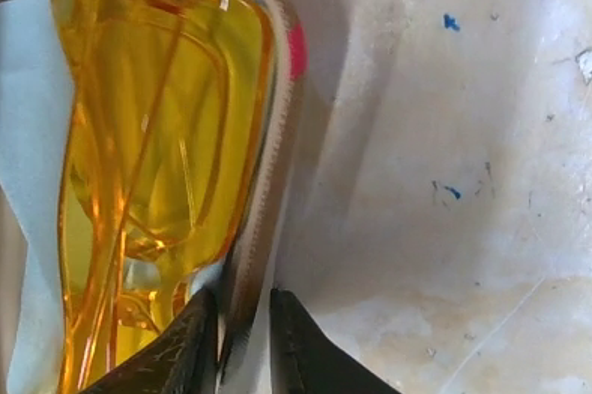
Looking at the gripper, is the light blue cloth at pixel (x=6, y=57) off to its left or its right?
left
Suppose you drive the end effector forward by 4 centimetres. Would you still come up short of the light blue cloth? (Y/N)
N
